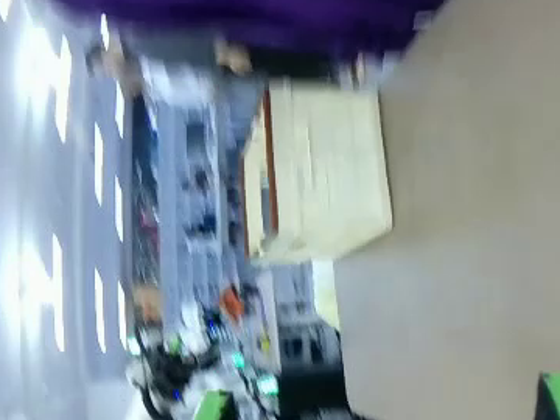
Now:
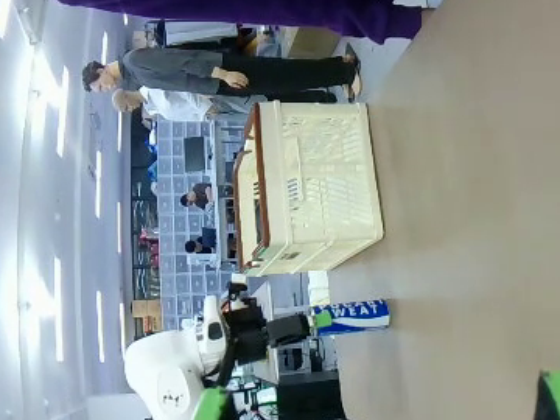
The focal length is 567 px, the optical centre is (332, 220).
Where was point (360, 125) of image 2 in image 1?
[371, 116]
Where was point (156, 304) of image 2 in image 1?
[156, 291]
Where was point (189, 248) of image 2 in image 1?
[189, 235]
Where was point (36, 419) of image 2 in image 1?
[36, 405]
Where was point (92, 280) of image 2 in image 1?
[92, 266]
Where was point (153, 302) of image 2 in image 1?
[153, 290]
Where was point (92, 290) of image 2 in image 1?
[92, 276]
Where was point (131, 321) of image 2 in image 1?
[131, 308]
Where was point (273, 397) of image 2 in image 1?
[274, 388]
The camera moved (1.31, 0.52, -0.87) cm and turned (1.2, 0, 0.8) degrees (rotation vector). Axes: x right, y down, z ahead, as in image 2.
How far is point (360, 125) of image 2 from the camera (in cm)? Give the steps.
In image 1: (371, 116)
Lens distortion: small
With the camera's turn undone = (371, 116) rotated by (-1.2, 0, -0.8) degrees = (369, 128)
Shift in x = 369 − 360 = 9 px, too small to triangulate
Depth by eye ≈ 91.7 cm
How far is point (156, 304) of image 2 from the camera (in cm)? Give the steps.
In image 1: (156, 291)
Lens distortion: too large to triangulate
Depth by eye ≈ 458.9 cm
